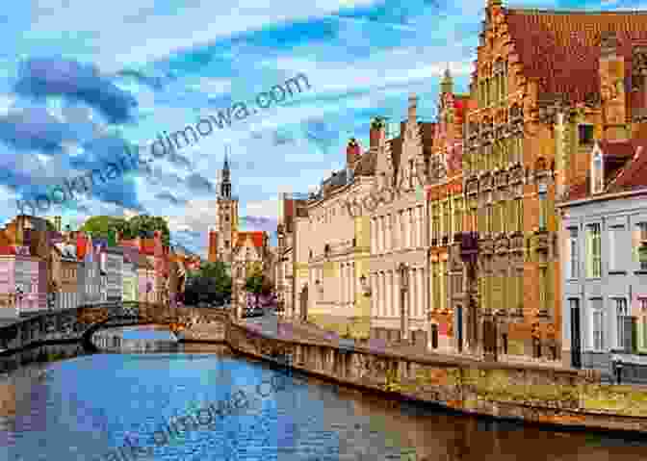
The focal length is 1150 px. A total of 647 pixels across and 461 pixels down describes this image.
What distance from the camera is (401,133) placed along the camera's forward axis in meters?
56.0

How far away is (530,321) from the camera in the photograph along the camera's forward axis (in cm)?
3619

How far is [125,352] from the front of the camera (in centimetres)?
6850

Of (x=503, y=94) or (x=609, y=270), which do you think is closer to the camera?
(x=609, y=270)

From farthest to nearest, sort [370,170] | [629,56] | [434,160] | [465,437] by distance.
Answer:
[370,170]
[434,160]
[629,56]
[465,437]

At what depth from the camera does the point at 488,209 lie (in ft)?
131

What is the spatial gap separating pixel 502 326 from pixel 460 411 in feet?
24.1

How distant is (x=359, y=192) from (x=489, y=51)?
63.4ft

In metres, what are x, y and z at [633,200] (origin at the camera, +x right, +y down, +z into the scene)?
(8.02, -0.77, 29.84)

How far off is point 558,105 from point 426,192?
12.2m

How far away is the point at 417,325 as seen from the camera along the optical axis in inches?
1870

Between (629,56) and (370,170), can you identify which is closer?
(629,56)

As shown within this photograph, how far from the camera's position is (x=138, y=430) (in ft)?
103

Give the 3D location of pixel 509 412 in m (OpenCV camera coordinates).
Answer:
(4.82, 4.71, 29.83)

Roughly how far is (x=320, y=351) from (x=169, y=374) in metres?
8.87

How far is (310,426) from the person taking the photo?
1229 inches

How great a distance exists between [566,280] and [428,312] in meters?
12.7

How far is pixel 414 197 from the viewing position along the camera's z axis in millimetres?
48750

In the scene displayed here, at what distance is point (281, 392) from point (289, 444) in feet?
38.6

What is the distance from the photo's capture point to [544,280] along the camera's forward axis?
3569 cm

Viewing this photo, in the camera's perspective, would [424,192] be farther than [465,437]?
Yes

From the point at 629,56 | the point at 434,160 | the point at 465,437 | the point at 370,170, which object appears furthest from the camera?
the point at 370,170

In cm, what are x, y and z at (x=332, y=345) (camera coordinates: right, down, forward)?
(38, 471, 4741)
